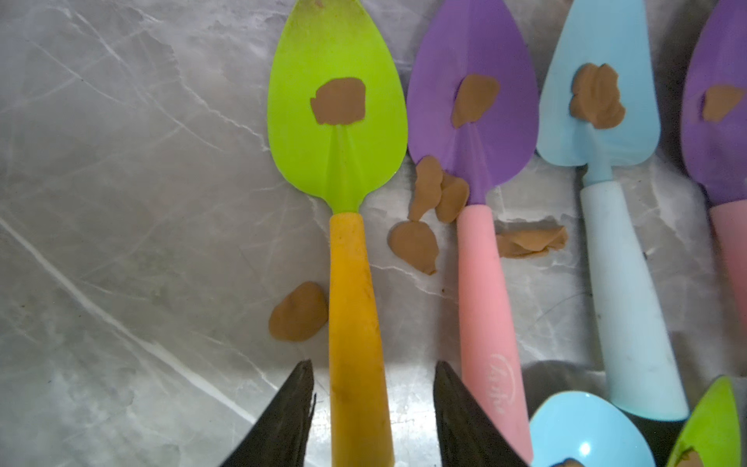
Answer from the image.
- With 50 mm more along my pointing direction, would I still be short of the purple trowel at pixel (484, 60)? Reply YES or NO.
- YES
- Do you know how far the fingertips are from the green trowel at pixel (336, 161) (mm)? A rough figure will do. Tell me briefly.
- Something like 97 mm.
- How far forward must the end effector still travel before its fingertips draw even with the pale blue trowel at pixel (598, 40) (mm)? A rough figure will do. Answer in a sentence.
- The pale blue trowel at pixel (598, 40) is 106 mm ahead.
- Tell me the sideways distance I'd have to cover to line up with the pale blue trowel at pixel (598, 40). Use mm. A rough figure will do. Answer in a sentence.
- It comes to 122 mm right.
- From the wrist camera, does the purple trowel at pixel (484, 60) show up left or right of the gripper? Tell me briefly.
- Going by the photo, right.
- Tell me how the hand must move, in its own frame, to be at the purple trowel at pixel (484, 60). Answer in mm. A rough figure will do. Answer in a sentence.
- In the gripper's frame, the offset from the fingertips to the purple trowel at pixel (484, 60) is 61 mm right, 101 mm up and 102 mm forward.
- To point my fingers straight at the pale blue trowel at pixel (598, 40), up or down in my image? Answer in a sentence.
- Go up.
